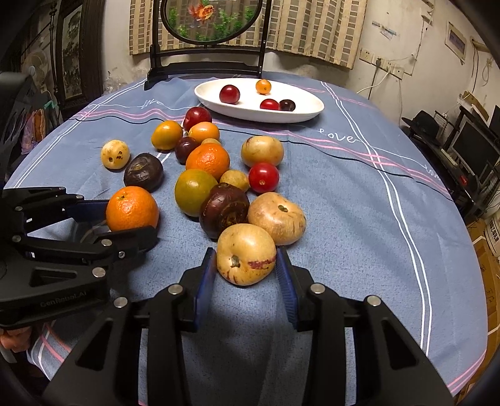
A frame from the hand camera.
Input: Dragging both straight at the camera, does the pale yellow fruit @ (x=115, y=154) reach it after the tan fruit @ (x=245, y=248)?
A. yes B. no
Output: A
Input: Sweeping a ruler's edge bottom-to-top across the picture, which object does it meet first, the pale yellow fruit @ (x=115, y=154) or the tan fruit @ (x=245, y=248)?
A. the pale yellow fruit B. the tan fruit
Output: B
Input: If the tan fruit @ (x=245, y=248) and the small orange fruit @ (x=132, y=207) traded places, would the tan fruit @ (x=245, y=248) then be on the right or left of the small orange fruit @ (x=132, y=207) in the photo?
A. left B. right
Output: A
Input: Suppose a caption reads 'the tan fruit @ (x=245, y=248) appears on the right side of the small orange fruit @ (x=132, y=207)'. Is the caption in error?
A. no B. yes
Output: A
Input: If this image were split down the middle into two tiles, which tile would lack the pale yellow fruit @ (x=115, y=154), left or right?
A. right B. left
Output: A
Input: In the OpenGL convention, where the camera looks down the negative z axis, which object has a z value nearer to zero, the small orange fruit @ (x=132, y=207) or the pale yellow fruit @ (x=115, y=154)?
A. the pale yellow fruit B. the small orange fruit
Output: B
